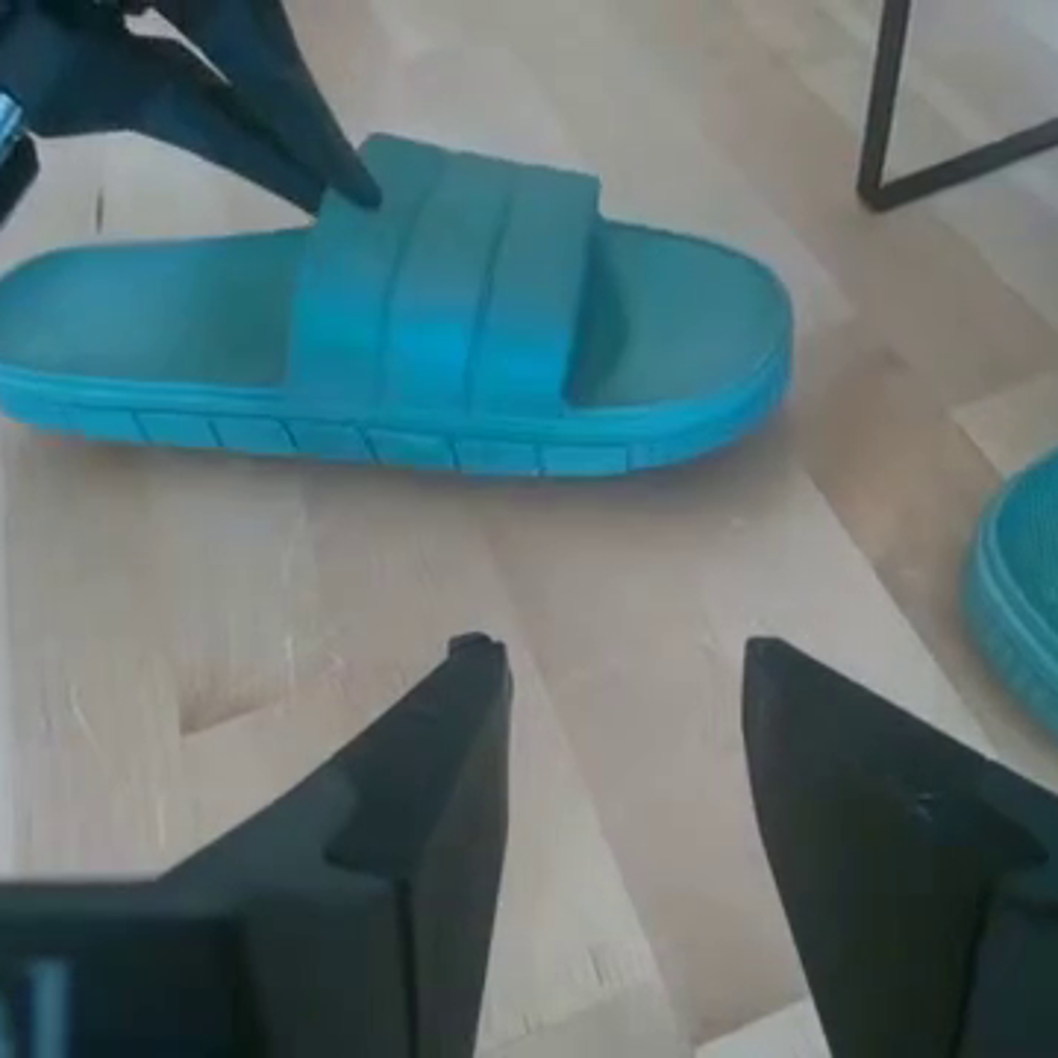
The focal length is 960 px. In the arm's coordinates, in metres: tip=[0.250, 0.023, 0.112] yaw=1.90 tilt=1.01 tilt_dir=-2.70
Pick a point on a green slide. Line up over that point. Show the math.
Green slide: pixel (386, 304)
Where the gripper would land: (697, 958)
Error right in the image ≈ -0.063 m
Error up in the image ≈ 0.145 m
Image right, in the arm's axes = (cos(yaw), sin(yaw)) = (cos(1.90), sin(1.90)) = (-0.323, 0.946)
Image up, in the arm's axes = (-sin(yaw), cos(yaw)) = (-0.946, -0.323)
Move = error right · image right + error up · image up = -0.063 · (-0.323, 0.946) + 0.145 · (-0.946, -0.323) = (-0.117, -0.106) m
Target = tip + move = (0.250, 0.023) + (-0.117, -0.106) = (0.133, -0.083) m
Length of the move = √((-0.117)² + (-0.106)²) = 0.158 m
Already lined up (within 0.02 m)? 0.158 ≥ 0.02, so no
